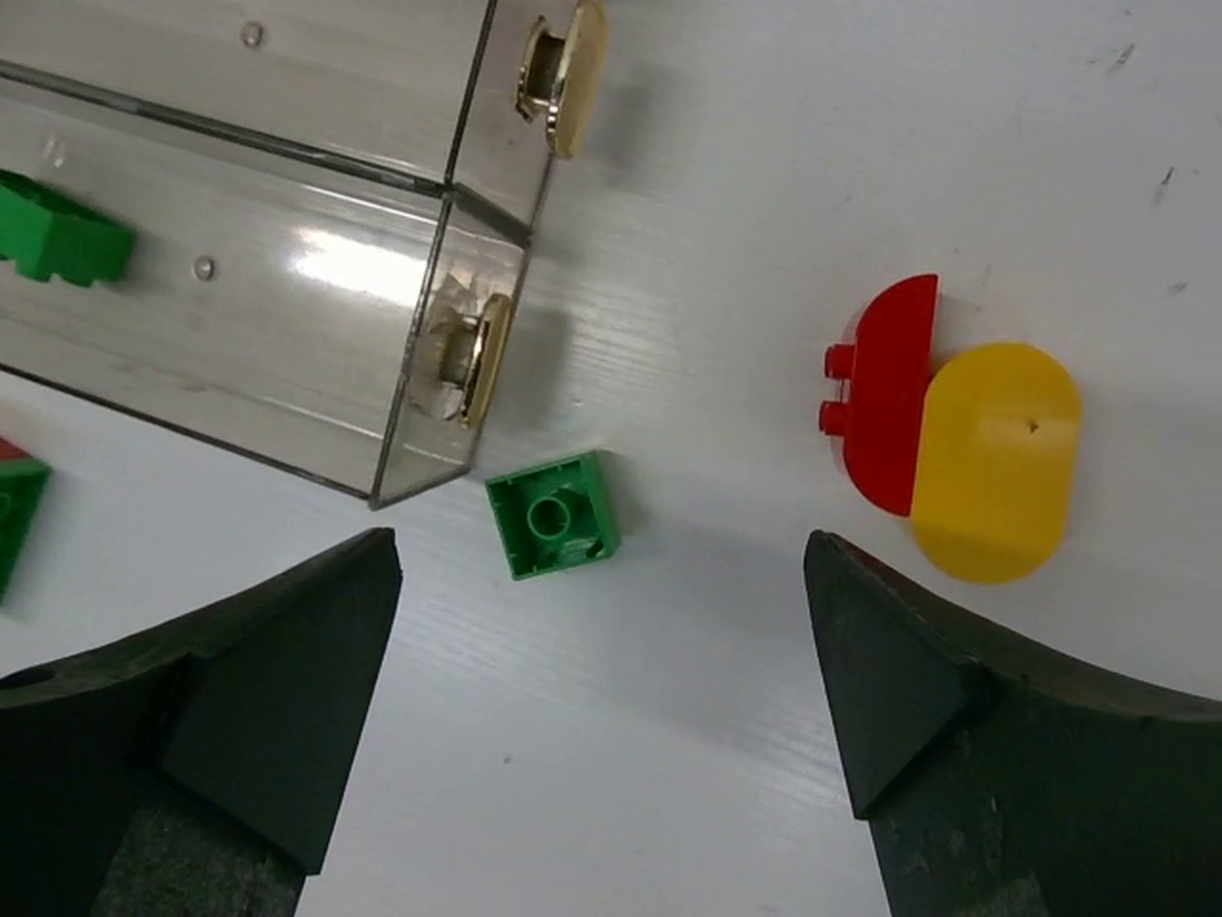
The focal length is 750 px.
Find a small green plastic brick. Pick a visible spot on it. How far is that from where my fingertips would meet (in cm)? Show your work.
Where the fingertips would meet: at (598, 549), depth: about 14.9 cm
Small green plastic brick: at (548, 507), depth: about 23.0 cm
Ahead = object depth - fingertip depth = 23.0 - 14.9 = 8.1 cm
Right of the fingertips: about -1.8 cm
Down from the fingertips: about -0.3 cm
Straight-line distance = sqrt(ahead^2 + right^2 + down^2) = sqrt(8.1^2 + (-1.8)^2 + (-0.3)^2) = 8.3 cm
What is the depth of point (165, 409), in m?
0.264
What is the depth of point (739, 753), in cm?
24.1
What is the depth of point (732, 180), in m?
0.225
